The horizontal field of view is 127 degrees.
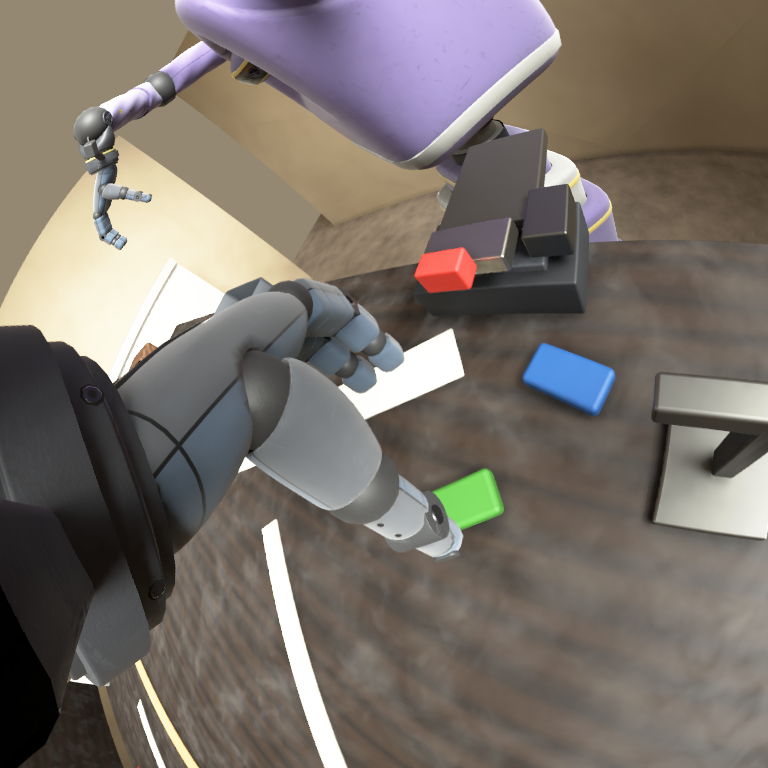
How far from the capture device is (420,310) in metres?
0.305

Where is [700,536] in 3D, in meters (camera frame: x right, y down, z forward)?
(0.159, 0.076, 0.109)

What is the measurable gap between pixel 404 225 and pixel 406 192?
10.46 inches

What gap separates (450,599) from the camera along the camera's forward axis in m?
0.181

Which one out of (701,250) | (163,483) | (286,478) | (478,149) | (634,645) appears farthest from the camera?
(478,149)

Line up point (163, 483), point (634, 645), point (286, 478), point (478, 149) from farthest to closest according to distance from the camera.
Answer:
1. point (478, 149)
2. point (634, 645)
3. point (286, 478)
4. point (163, 483)

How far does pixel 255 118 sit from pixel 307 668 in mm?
2347

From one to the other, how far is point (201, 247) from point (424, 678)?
2.054 m

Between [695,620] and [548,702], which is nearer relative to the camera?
[695,620]

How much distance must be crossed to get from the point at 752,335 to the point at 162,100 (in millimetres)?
1001

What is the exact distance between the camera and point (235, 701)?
23.4 cm

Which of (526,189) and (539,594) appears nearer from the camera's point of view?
(539,594)

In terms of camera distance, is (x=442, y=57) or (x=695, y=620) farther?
(x=442, y=57)

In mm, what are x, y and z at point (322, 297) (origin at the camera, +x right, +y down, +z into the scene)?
(-22, -32, 122)

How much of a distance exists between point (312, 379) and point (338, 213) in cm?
252.2

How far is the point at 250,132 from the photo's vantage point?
5.410 ft

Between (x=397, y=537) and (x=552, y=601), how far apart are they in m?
0.120

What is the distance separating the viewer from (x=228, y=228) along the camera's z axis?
1748 mm

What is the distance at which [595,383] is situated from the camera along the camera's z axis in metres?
0.171

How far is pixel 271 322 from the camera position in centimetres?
8.5

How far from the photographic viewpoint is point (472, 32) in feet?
0.814

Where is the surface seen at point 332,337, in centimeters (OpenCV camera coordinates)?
(-2.5, -2.2, 16.3)

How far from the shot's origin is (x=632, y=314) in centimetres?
18.0
